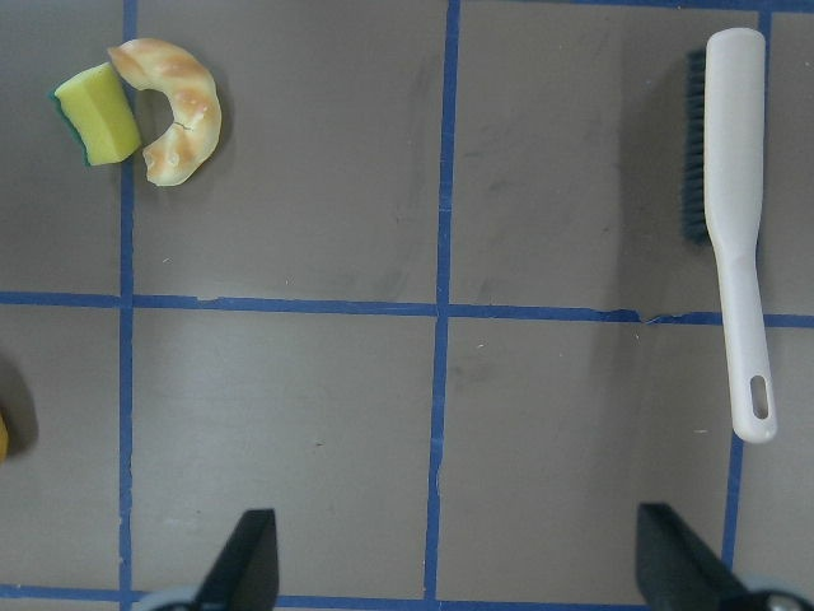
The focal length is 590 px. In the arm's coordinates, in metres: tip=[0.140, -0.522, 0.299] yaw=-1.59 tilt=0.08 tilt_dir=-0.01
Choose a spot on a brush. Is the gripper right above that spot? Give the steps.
Brush: at (725, 75)
Going straight down, the gripper lands at: (427, 375)
Error right in the image ≈ 0.201 m
Error up in the image ≈ 0.208 m
Image right, in the arm's axes = (cos(yaw), sin(yaw)) = (cos(-1.59), sin(-1.59)) = (-0.019, -1.000)
Image up, in the arm's axes = (-sin(yaw), cos(yaw)) = (1.000, -0.019)
Move = error right × image right + error up × image up = 0.201 × (-0.019, -1.000) + 0.208 × (1.000, -0.019) = (0.204, -0.205) m
Target = tip + move = (0.140, -0.522) + (0.204, -0.205) = (0.344, -0.727) m
Length of the move = √(0.204² + (-0.205)²) = 0.289 m
Lined up (within 0.02 m)? 0.289 ≥ 0.02, so no
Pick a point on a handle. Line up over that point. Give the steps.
Handle: at (751, 385)
Going straight down, the gripper lands at: (427, 375)
Error right in the image ≈ 0.209 m
Error up in the image ≈ 0.002 m
Image right, in the arm's axes = (cos(yaw), sin(yaw)) = (cos(-1.59), sin(-1.59)) = (-0.019, -1.000)
Image up, in the arm's axes = (-sin(yaw), cos(yaw)) = (1.000, -0.019)
Move = error right × image right + error up × image up = 0.209 × (-0.019, -1.000) + 0.002 × (1.000, -0.019) = (-0.002, -0.209) m
Target = tip + move = (0.140, -0.522) + (-0.002, -0.209) = (0.138, -0.731) m
Length of the move = √((-0.002)² + (-0.209)²) = 0.209 m
Lined up before moving (within 0.02 m)? 0.209 ≥ 0.02, so no
